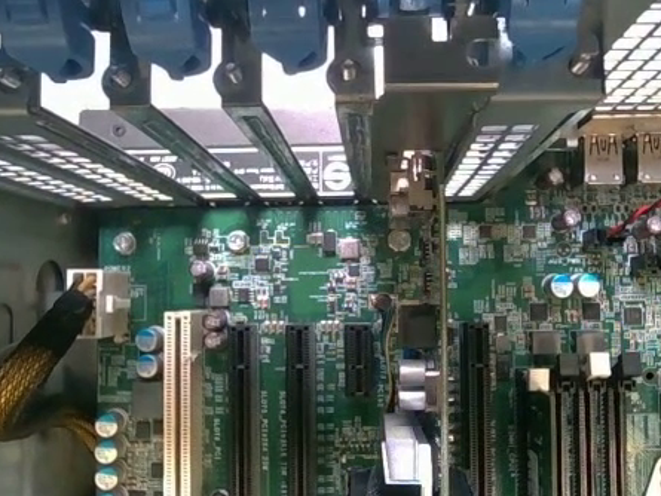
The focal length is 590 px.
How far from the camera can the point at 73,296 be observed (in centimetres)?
17.2

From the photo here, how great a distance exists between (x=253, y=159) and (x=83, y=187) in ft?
0.197

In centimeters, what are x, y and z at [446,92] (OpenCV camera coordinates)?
(2.0, -2.7, 10.1)

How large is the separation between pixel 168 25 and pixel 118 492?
0.567 feet

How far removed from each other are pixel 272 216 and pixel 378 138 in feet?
0.309

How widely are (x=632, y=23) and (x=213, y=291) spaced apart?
158 mm

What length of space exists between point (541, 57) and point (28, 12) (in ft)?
0.269

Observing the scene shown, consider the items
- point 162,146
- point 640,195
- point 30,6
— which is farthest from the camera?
point 640,195

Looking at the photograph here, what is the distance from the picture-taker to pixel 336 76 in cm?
10.4

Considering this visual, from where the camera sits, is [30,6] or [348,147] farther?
[348,147]

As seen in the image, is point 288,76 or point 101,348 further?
point 101,348

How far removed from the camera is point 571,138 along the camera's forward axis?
18.3cm

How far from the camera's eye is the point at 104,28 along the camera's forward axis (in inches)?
4.12

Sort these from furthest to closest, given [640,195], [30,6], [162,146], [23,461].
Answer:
1. [640,195]
2. [23,461]
3. [162,146]
4. [30,6]

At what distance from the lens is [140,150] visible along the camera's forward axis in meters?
0.144

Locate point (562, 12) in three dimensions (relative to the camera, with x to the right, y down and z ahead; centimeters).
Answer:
(3.6, -3.6, 8.9)

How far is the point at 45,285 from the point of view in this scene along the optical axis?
0.199 metres

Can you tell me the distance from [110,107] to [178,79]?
1.6 cm

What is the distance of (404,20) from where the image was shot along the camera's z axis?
0.100m

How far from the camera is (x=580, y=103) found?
0.339 ft

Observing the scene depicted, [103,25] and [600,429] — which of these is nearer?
[103,25]

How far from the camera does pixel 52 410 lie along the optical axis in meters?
0.192

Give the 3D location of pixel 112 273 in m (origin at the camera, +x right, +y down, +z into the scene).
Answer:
(-0.074, 0.009, 0.202)
